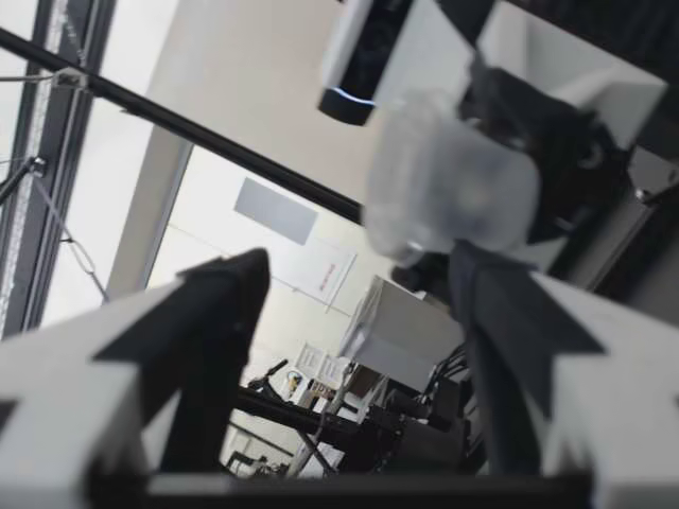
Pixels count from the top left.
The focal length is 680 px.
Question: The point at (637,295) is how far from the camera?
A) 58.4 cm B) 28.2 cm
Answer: A

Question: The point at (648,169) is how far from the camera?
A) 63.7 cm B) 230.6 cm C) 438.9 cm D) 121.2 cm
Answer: A

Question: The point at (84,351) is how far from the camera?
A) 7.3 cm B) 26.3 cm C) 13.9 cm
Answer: A

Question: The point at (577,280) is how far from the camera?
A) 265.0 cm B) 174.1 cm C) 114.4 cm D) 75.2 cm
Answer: D

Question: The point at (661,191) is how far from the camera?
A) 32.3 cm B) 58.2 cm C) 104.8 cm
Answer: B

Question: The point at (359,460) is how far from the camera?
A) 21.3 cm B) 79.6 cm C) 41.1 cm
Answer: B

